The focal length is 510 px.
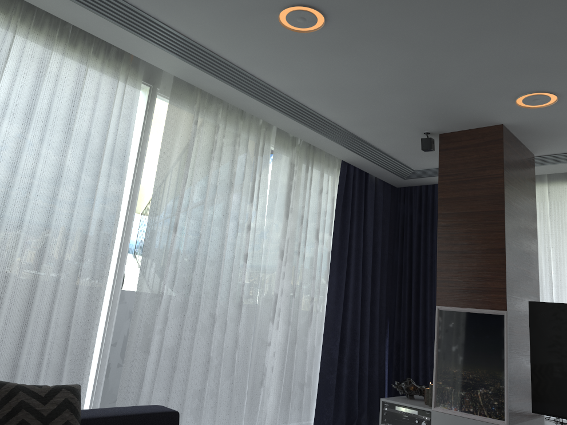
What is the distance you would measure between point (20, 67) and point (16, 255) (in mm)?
1053

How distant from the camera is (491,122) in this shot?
371 cm

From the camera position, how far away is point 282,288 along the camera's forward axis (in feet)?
14.1

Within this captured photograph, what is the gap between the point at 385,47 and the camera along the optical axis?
9.25ft

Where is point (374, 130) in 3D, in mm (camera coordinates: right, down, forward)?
(748, -672, 4113)

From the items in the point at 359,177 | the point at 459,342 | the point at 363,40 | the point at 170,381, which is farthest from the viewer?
the point at 359,177

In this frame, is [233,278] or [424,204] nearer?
[233,278]

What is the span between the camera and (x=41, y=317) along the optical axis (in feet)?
9.40

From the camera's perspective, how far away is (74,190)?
3.00 m

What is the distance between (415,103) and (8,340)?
2.89 m

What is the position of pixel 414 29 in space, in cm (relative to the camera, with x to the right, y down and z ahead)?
(70, -97, 261)

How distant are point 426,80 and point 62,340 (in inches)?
105

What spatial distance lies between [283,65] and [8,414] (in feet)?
7.57

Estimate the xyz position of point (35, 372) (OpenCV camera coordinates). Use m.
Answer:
(-1.34, 0.86, 2.81)

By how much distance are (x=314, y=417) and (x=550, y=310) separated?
7.21 ft

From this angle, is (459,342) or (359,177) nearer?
(459,342)

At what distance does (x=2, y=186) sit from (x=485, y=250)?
122 inches

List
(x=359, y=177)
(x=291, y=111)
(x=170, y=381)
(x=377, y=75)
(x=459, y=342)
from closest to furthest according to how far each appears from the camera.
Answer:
(x=377, y=75) < (x=170, y=381) < (x=459, y=342) < (x=291, y=111) < (x=359, y=177)

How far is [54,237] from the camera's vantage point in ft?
9.67

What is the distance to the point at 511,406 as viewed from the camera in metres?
3.39

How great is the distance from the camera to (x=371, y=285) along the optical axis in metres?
5.38

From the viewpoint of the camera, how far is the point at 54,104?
9.67 feet

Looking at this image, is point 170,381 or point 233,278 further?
point 233,278
